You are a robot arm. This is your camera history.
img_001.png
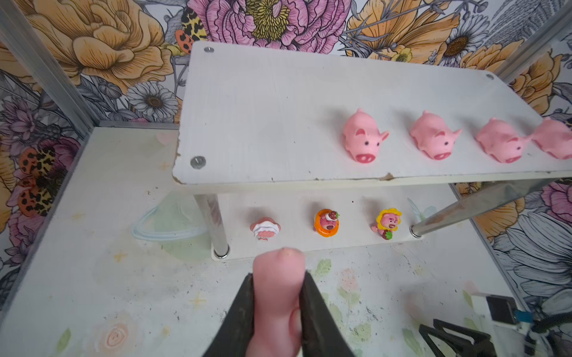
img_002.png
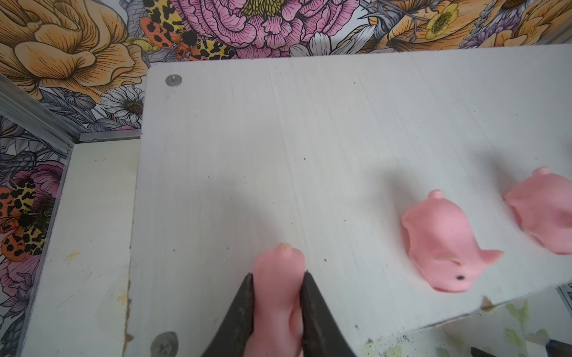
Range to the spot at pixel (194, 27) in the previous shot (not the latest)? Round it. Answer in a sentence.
Relative to the camera, the spot at pixel (194, 27) in the previous shot (not the latest) sits at a depth of 44 centimeters.
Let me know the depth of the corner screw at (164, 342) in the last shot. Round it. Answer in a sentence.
Relative to the camera, the corner screw at (164, 342) in the last shot sits at a depth of 9 centimeters.
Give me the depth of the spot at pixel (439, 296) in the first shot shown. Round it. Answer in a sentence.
From the lens, the spot at pixel (439, 296) in the first shot shown is about 49 centimeters away.
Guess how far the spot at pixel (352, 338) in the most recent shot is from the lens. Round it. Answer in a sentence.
The picture puts the spot at pixel (352, 338) in the most recent shot at a depth of 10 centimeters.
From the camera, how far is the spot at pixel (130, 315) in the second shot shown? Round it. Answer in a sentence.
The camera sees the spot at pixel (130, 315) in the second shot shown at a depth of 10 centimeters.
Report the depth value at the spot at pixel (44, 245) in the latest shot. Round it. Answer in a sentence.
Measured from the camera, the spot at pixel (44, 245) in the latest shot is 41 centimeters away.
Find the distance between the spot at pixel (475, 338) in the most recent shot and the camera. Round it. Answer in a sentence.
Looking through the camera, the spot at pixel (475, 338) in the most recent shot is about 42 centimeters away.
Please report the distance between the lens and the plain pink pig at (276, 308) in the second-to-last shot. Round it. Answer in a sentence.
The picture puts the plain pink pig at (276, 308) in the second-to-last shot at a depth of 8 centimeters.
